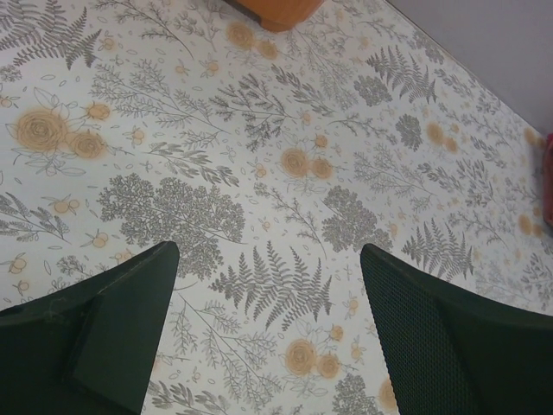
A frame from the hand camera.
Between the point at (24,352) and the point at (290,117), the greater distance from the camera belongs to the point at (290,117).
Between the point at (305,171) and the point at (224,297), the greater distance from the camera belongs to the point at (305,171).
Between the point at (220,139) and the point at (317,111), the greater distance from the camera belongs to the point at (317,111).
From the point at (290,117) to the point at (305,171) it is 7.6 centimeters.
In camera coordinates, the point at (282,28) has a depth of 46.7 centimeters.
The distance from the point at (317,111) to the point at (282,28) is 12.4 centimeters.
